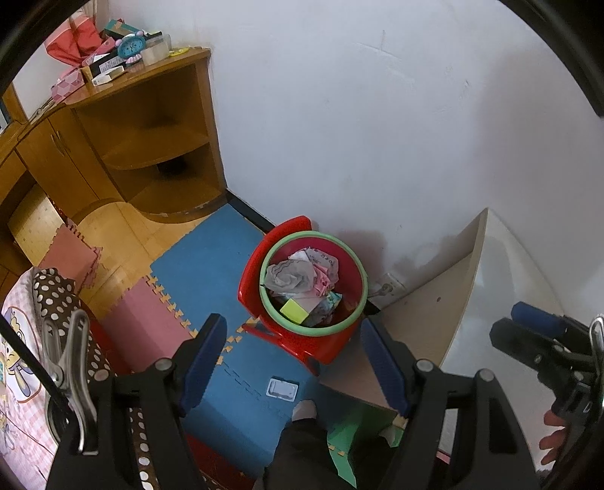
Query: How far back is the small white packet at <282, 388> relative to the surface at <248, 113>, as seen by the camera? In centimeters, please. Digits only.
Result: 23.2
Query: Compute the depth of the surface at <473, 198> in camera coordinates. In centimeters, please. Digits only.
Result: 28.6
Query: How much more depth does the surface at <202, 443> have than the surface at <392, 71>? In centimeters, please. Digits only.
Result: 40.5
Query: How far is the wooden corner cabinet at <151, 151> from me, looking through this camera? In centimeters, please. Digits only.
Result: 75.6
